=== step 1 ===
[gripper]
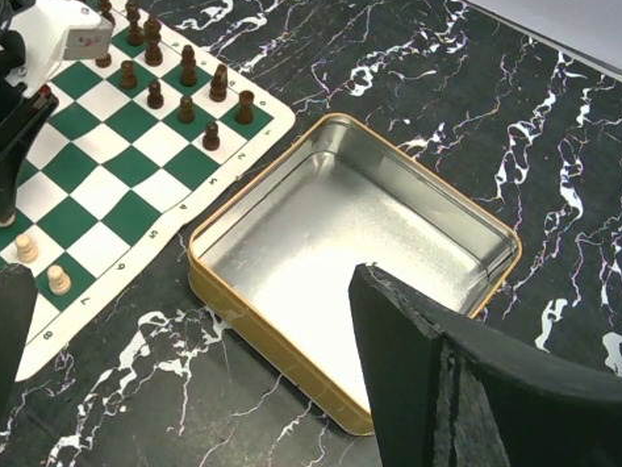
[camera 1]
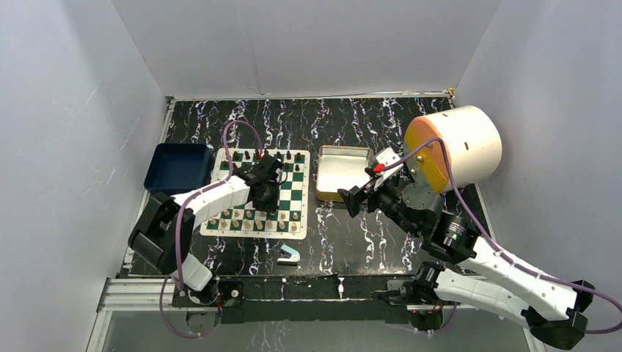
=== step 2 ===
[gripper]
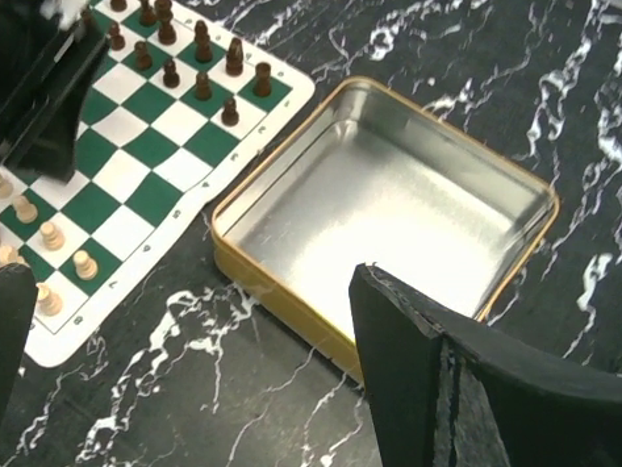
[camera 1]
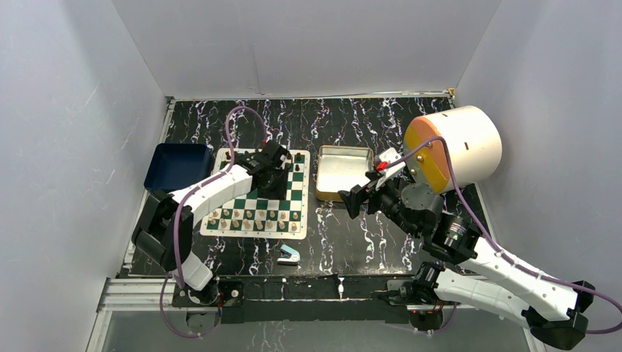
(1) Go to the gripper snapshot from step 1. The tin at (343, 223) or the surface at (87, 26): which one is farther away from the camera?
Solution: The tin at (343, 223).
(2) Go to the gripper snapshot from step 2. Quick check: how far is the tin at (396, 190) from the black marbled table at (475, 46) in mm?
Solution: About 187 mm.
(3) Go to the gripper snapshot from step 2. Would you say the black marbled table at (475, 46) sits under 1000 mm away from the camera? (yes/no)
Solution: Yes.
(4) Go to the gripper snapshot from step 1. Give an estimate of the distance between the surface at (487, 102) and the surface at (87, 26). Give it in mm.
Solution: About 400 mm.
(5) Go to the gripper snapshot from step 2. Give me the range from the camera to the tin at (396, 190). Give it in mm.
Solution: About 479 mm.
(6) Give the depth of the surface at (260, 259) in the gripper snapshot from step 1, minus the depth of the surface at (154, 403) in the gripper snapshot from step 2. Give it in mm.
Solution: 72 mm.
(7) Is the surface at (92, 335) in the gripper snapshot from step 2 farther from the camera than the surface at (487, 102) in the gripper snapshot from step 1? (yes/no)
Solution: No.
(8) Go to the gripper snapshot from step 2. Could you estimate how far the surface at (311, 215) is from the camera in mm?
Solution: About 462 mm.
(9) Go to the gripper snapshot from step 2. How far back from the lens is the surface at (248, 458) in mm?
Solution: About 379 mm.
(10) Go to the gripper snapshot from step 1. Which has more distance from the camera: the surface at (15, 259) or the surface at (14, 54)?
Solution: The surface at (15, 259).
